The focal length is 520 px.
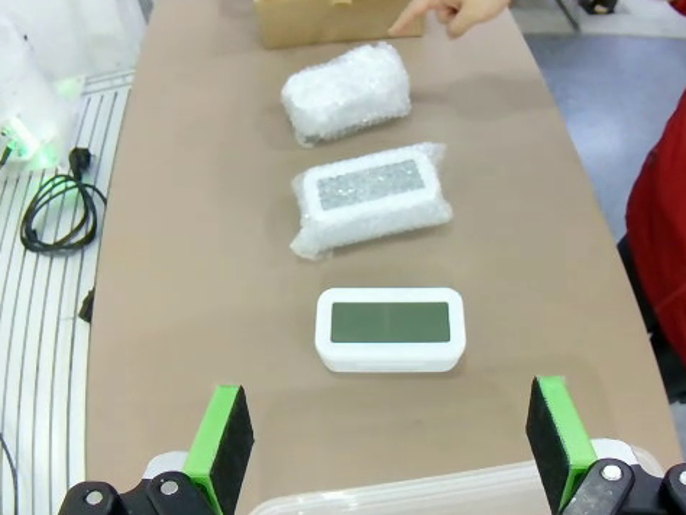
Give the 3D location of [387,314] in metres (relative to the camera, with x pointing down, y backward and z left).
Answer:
(0.053, -0.481, -0.040)

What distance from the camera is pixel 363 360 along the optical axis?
0.467 meters

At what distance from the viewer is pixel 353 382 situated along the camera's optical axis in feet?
1.631

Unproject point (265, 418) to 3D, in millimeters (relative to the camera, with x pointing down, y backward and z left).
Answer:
(154, -485, 75)

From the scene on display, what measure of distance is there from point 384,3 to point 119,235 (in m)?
0.469

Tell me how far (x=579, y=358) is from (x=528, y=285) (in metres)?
0.094

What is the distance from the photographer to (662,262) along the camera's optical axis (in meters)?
0.598

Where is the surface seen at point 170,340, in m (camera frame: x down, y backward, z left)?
(0.087, -0.530, 0.182)

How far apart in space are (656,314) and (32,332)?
0.898 m

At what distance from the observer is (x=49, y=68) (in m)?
0.931

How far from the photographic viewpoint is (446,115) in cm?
65.4

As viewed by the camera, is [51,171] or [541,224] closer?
[541,224]

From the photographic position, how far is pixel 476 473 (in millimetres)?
355

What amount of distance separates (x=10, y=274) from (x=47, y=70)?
18.15 inches

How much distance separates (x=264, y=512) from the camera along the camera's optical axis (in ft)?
1.148

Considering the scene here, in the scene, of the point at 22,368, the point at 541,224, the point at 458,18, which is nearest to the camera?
the point at 458,18

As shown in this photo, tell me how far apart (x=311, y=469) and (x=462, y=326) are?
192 mm

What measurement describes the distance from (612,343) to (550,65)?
181.8cm

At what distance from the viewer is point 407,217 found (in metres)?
0.536

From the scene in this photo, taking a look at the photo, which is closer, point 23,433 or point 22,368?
point 23,433

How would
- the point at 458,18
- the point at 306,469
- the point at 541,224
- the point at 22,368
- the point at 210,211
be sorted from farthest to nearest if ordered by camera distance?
the point at 22,368, the point at 210,211, the point at 541,224, the point at 458,18, the point at 306,469

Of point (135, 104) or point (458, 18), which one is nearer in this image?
point (458, 18)

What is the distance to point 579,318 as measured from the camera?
1.670 feet
